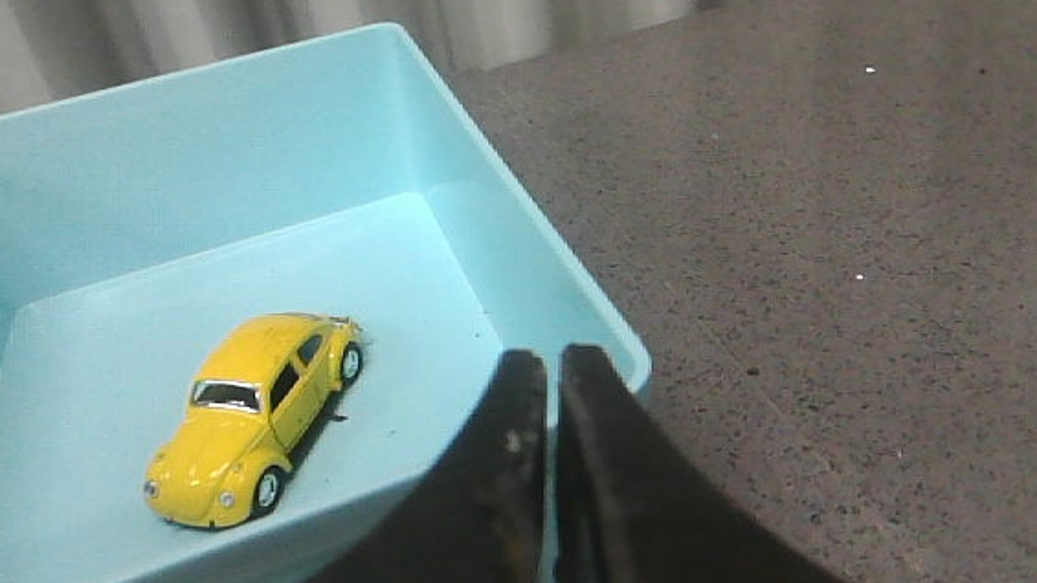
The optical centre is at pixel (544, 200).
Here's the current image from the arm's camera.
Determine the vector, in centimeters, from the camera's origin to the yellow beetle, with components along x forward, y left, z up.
(33.7, 10.4, -6.8)
